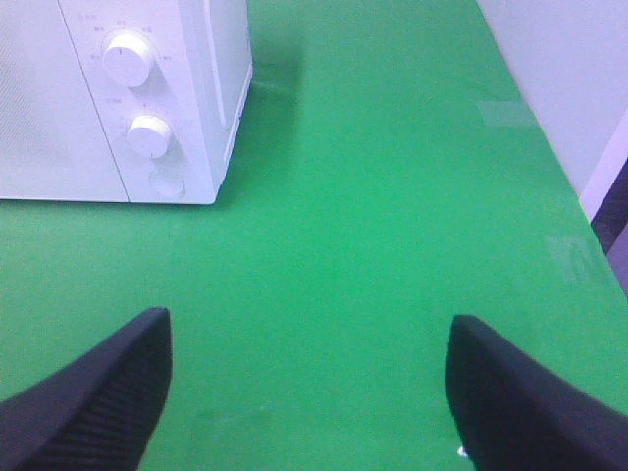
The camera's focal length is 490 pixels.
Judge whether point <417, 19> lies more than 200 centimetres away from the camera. No
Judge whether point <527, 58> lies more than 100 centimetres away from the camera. No
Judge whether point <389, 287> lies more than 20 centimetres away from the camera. Yes
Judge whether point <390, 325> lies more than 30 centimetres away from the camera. Yes
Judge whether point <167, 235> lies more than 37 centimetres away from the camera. Yes
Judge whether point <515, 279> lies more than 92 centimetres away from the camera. No
